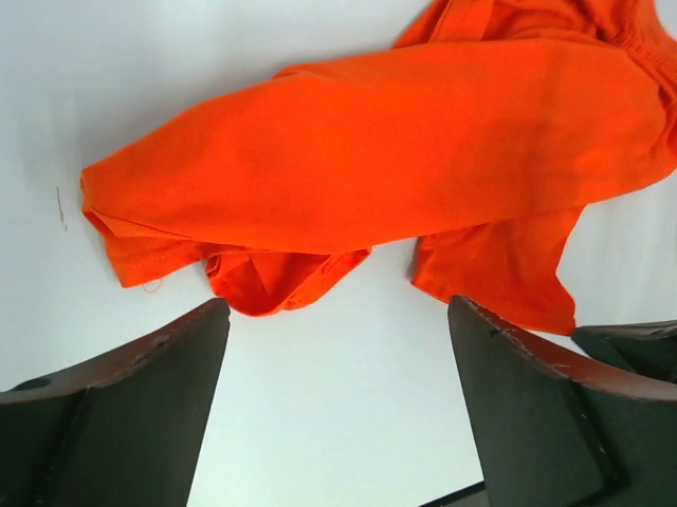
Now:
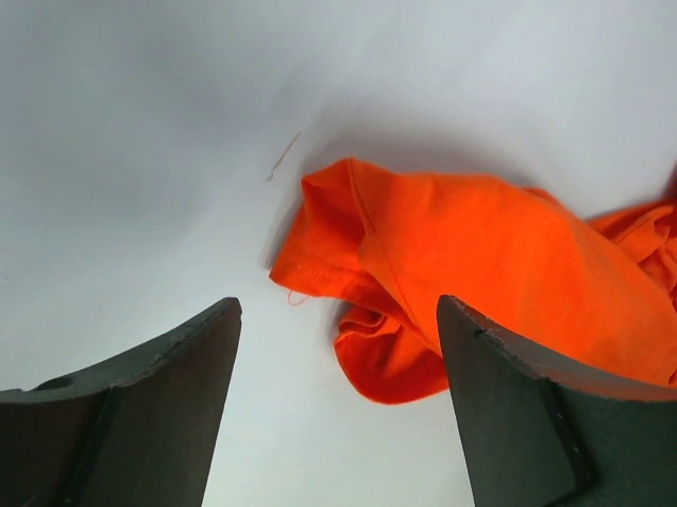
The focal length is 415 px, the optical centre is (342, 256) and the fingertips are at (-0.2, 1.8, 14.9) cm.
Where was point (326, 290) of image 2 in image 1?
[169, 267]
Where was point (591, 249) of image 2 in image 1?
[378, 71]
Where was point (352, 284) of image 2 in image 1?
[191, 248]
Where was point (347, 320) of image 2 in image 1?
[207, 272]
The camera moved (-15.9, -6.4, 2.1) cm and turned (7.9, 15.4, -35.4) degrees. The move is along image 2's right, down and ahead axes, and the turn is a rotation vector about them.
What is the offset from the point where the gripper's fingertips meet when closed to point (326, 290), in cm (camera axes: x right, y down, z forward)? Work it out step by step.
Match in image 1: (169, 267)
Lens distortion: small
With the camera's turn undone = (169, 267) rotated by (-7.9, -15.4, 35.4) degrees = (40, 171)
Parallax in x = 40 - 326 = -286 px
Pixels from centre = 40 - 342 = -302 px
Depth = (focal length * move right - pixels from centre * move ahead) / parallax = (415 * (-15.9) - (-302) * 2.1) / (-286) = (-6598.5 - (-634.2)) / (-286) = -5964.3 / (-286) = 20.9 cm
Right of the camera = (x - centre x) * depth / focal length = (326 - 342) * 20.9 / 415 = -0.8 cm
Down from the camera = (y - centre y) * depth / focal length = (290 - 256) * 20.9 / 415 = 1.7 cm
Offset = (right, down, depth) - fingertips = (-0.8, 1.7, 20.9) - (-0.2, 1.8, 14.9) = (-0.6, -0.1, 6.0) cm
If I closed now, would that point be between the fingertips? no
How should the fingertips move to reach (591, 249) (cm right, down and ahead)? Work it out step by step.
Match in image 1: (378, 71)
Lens distortion: small
With the camera's turn undone = (378, 71) rotated by (-7.9, -15.4, 35.4) degrees = (352, 154)
Parallax in x = 352 - 591 = -239 px
Pixels from centre = 352 - 342 = 10 px
Depth = (focal length * move right - pixels from centre * move ahead) / parallax = (415 * (-15.9) - 10 * 2.1) / (-239) = (-6598.5 - 21) / (-239) = -6619.5 / (-239) = 27.7 cm
Right of the camera ~ 16.9 cm
Down from the camera ~ -0.5 cm
Offset = (right, down, depth) - fingertips = (16.9, -0.5, 27.7) - (-0.2, 1.8, 14.9) = (17.1, -2.3, 12.8) cm
If I closed now, would that point be between the fingertips? no
